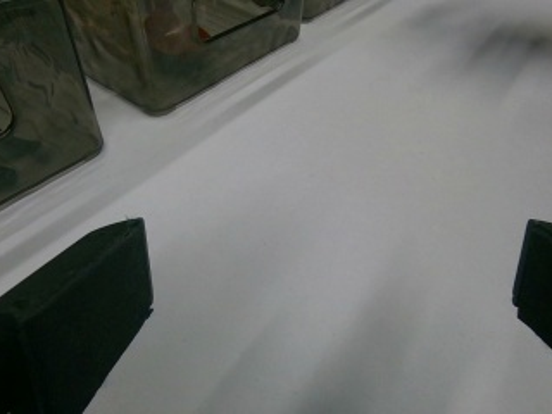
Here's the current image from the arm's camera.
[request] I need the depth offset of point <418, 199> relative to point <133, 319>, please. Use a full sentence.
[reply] Relative to the camera, point <418, 199> is deeper than point <133, 319> by 0.111 metres.
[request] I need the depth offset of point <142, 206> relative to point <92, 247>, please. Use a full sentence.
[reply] Relative to the camera, point <142, 206> is deeper than point <92, 247> by 0.101 metres.
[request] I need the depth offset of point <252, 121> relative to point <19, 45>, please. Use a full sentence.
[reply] Relative to the camera, point <252, 121> is deeper than point <19, 45> by 0.082 metres.
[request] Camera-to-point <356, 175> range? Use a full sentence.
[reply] Judging by eye, point <356, 175> is 0.202 metres from the camera.
